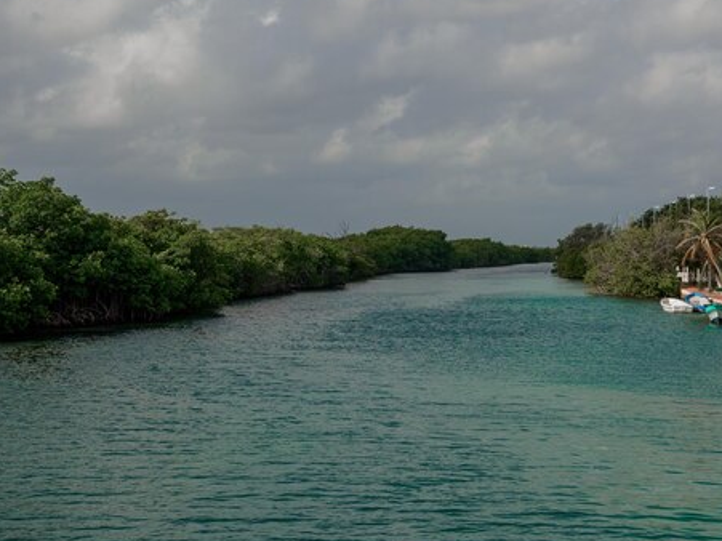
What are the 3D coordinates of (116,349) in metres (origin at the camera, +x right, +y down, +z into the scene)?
(-12.74, 4.12, 53.43)

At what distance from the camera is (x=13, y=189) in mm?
67932

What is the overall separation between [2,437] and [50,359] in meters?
20.4

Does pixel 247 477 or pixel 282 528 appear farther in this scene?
pixel 247 477

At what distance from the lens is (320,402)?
34.5m

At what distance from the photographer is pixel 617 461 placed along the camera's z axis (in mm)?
24405

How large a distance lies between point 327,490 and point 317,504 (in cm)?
118

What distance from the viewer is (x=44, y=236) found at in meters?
66.5

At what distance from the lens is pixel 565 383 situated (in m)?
39.3

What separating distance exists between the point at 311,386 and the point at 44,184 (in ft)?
119

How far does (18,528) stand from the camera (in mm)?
19149

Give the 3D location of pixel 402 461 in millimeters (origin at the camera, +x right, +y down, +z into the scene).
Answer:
(1007, 4620, 24611)

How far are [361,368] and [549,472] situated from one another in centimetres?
2174

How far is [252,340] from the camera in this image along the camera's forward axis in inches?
2356

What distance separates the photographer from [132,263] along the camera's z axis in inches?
2826

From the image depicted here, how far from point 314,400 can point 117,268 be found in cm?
3961

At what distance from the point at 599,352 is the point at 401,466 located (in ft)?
95.4

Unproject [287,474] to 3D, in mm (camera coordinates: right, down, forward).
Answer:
(-1673, 4646, 23287)

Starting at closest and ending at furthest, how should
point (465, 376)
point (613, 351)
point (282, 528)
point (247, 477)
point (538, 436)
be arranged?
point (282, 528) < point (247, 477) < point (538, 436) < point (465, 376) < point (613, 351)

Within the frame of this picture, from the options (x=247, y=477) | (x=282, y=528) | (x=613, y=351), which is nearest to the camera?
(x=282, y=528)

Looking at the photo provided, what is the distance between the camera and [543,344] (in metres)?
56.0

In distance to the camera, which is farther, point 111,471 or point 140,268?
point 140,268
